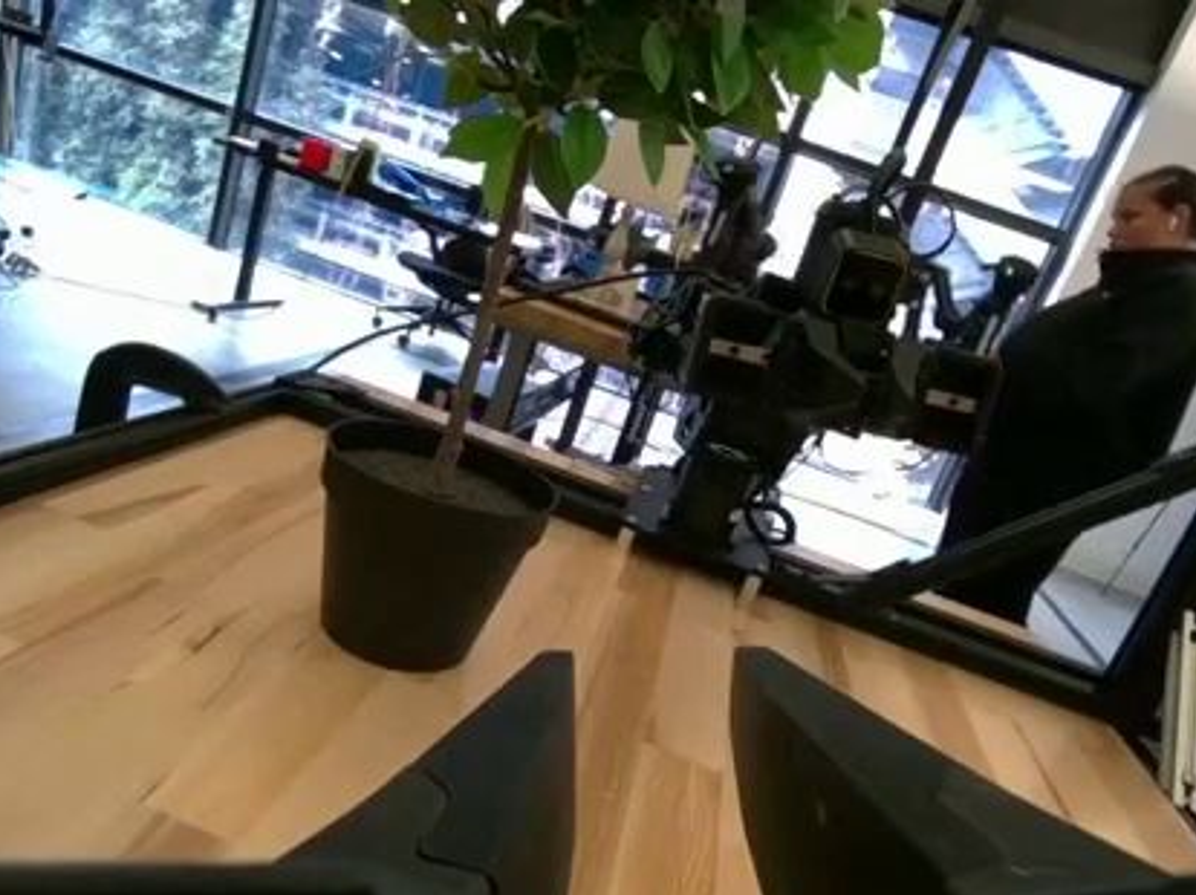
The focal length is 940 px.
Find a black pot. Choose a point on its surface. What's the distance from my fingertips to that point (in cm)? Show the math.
Where the fingertips would meet: at (665, 692), depth ≈ 11.0 cm
Black pot: at (420, 552), depth ≈ 43.9 cm
Forward = object depth - fingertip depth = 43.9 - 11.0 = 32.9 cm
Right of the fingertips ≈ -8.4 cm
Down from the fingertips ≈ -0.8 cm
Distance = √(forward² + right² + down²) = √(32.9² + (-8.4)² + (-0.8)²) = 34.0 cm
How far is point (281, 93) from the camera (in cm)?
421.3
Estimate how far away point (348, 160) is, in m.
4.00
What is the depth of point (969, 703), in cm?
68.9
